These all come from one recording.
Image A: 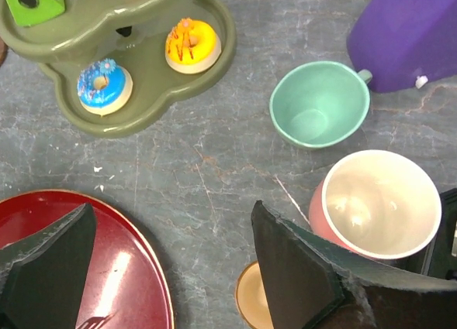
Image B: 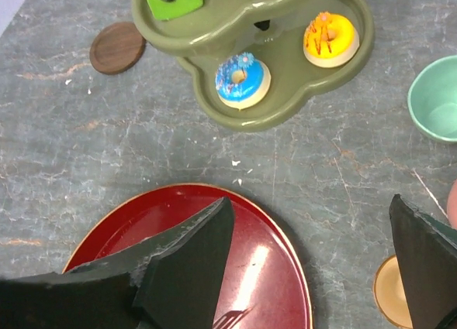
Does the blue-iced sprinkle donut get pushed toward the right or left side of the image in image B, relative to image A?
Right
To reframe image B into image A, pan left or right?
Right
